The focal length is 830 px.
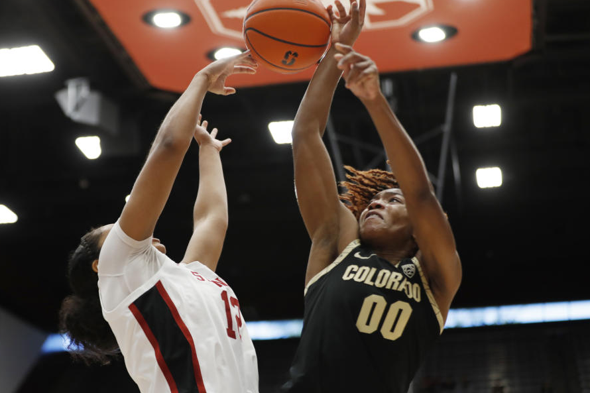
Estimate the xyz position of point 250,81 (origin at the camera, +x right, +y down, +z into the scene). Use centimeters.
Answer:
(-43, -109, 785)

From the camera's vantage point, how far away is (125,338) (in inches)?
106

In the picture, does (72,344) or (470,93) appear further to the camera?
(470,93)

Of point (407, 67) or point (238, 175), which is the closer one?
point (407, 67)

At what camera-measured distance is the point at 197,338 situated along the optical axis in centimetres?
262

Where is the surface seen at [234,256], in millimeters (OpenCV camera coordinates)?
(-1036, 1030, 14086)

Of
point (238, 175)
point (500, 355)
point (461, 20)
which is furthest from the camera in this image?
point (500, 355)

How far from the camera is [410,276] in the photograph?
103 inches

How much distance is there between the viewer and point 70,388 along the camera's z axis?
15.1 metres

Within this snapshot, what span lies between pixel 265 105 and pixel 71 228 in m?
4.66

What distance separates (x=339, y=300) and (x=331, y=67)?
88 centimetres

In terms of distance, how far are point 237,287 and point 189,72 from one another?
7.87 m

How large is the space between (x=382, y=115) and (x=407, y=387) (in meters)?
0.86

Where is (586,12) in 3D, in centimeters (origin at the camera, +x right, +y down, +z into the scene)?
(301, -190, 857)

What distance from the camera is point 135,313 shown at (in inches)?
105

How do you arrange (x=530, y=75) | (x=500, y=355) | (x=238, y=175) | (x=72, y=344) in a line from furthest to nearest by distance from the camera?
1. (x=500, y=355)
2. (x=238, y=175)
3. (x=530, y=75)
4. (x=72, y=344)

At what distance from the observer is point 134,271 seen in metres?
2.69

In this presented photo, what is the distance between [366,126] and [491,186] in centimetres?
172

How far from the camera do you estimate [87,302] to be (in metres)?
2.99

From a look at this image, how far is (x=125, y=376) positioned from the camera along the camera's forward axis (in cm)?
1504

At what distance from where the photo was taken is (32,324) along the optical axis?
1535 centimetres

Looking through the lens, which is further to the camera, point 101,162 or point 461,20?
point 101,162

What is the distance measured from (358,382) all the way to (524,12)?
5.08 m
